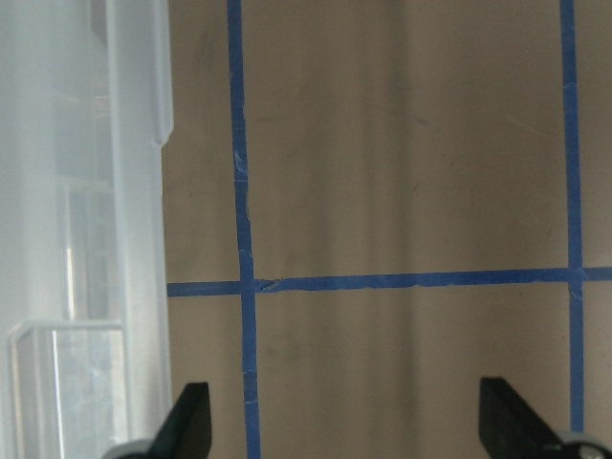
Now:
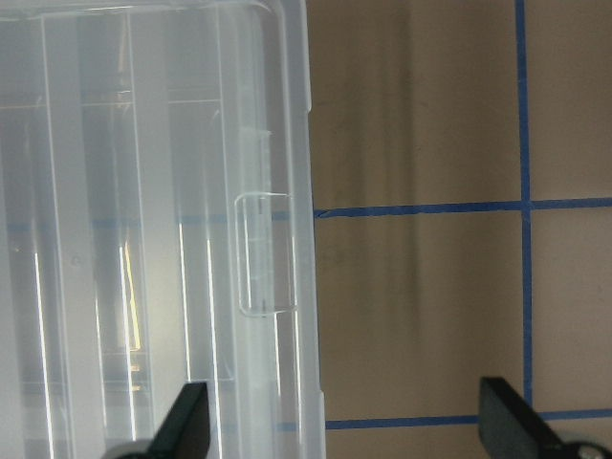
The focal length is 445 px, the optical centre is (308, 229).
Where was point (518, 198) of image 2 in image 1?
[564, 264]
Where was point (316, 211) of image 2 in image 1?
[259, 282]
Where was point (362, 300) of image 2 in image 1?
[329, 418]
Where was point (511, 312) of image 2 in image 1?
hidden
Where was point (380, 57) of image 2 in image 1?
[355, 50]
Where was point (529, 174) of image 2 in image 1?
[580, 227]
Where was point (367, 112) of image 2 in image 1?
[336, 132]
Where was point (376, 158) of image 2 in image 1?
[349, 202]
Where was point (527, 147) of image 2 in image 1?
[577, 187]
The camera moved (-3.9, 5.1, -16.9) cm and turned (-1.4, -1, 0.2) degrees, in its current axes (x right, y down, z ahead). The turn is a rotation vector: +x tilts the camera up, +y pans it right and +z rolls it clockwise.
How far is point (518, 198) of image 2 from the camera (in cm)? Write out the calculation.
In image 1: (564, 264)
Lens distortion: small
Corrected for the turn = (564, 264) rotated by (1.4, 1, -0.2) degrees = (574, 252)
Shift in x = 574 - 518 = 56 px
Pixels from centre = 574 - 308 = 266 px
Depth = (focal length * move right - pixels from centre * move ahead) / shift = (445 * (-3.9) - 266 * (-16.9)) / 56 = (-1735.5 - (-4495.4)) / 56 = 2759.9 / 56 = 49.3 cm
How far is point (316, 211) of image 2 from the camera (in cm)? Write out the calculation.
In image 1: (259, 282)
Lens distortion: small
Corrected for the turn = (259, 282) rotated by (1.4, 1, -0.2) degrees = (267, 271)
Shift in y = 271 - 211 = 60 px
Pixels from centre = 271 - 229 = 42 px
Depth = (focal length * move down - pixels from centre * move ahead) / shift = (445 * 5.1 - 42 * (-16.9)) / 60 = (2269.5 - (-709.8)) / 60 = 2979.3 / 60 = 49.7 cm
